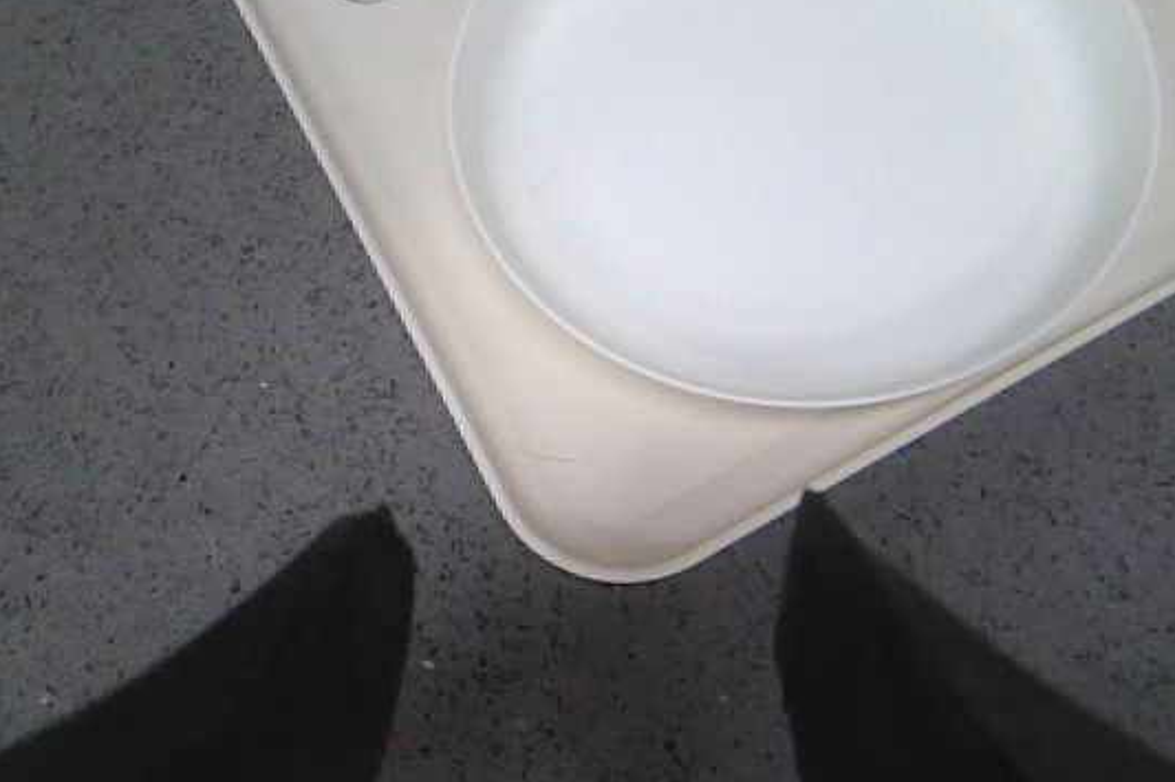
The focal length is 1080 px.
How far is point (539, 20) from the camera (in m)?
0.320
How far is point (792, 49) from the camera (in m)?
0.315
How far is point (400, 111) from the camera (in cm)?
31.8
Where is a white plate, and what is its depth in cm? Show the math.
Position in the image: (805, 131)
Edge pixels: (453, 136), (1156, 136)
Apparent size = 1156 − 453 = 703 px
Physical size ≈ 18.3 cm
Distance from the camera = focal length × physical size ÷ apparent size = 1080 × 18.3 ÷ 703 = 28.1 cm
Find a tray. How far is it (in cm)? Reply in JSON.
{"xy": [624, 474], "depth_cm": 27.0}
